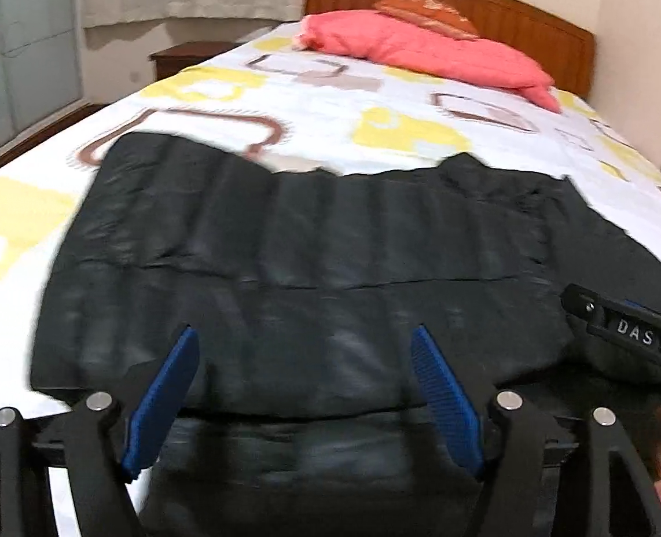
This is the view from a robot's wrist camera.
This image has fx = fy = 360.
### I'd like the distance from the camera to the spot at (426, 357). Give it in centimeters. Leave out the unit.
10.4

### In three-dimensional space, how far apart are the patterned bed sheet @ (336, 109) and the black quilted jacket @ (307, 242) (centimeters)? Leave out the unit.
42.7

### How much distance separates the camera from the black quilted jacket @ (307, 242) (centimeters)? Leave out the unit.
21.9

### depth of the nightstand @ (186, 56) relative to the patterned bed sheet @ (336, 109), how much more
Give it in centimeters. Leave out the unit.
67.1

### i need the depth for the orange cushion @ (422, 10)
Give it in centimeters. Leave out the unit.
98.2

